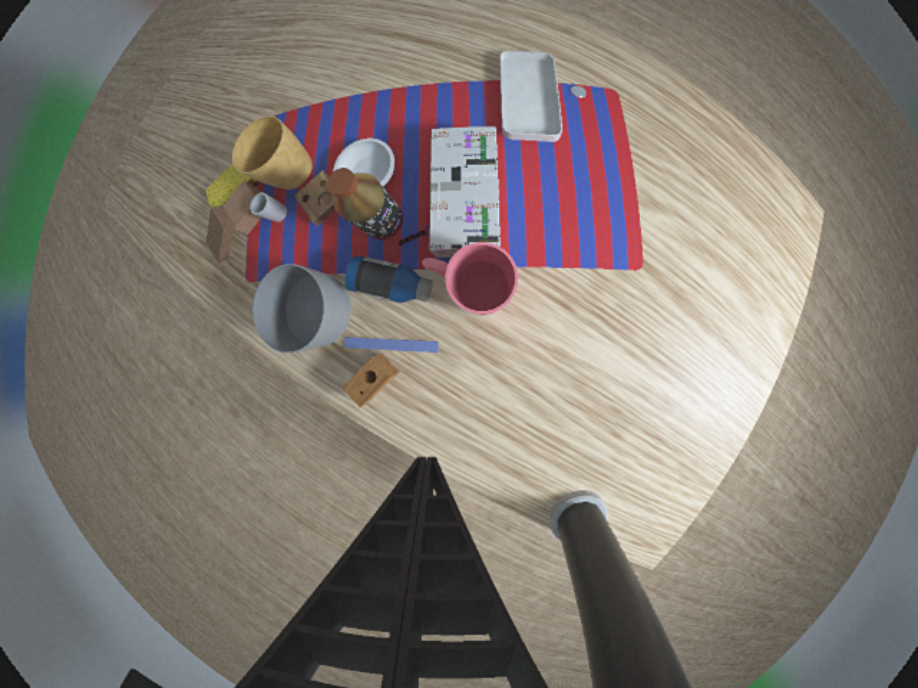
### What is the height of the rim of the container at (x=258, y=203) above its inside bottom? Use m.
0.052

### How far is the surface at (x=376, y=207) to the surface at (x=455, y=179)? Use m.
0.109

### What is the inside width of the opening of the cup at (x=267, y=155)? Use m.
0.087

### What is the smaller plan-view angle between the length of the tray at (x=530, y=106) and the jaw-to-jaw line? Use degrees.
88

